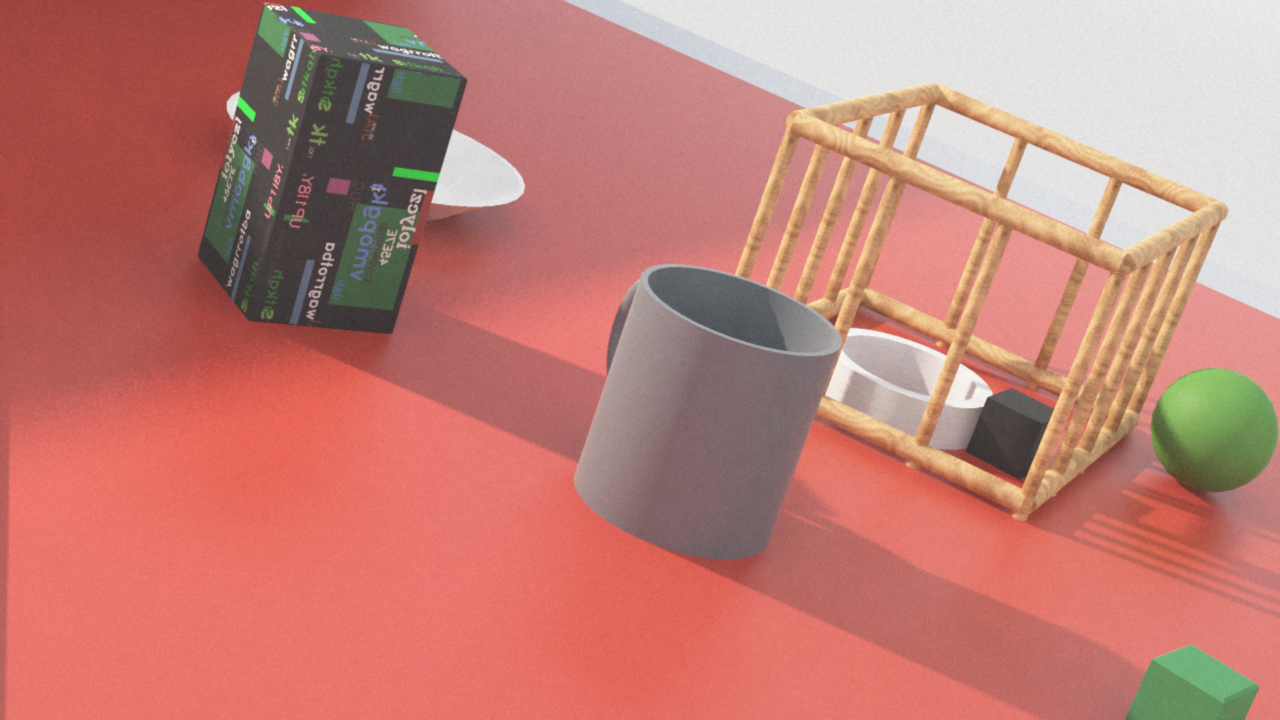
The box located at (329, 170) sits 0.998 m from the camera.
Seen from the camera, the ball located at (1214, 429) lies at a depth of 1.175 m.
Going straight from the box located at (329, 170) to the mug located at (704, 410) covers 0.215 m.
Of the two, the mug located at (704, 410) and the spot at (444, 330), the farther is the spot at (444, 330).
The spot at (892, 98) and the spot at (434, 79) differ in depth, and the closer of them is the spot at (434, 79).
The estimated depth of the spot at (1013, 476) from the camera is 1.141 m.
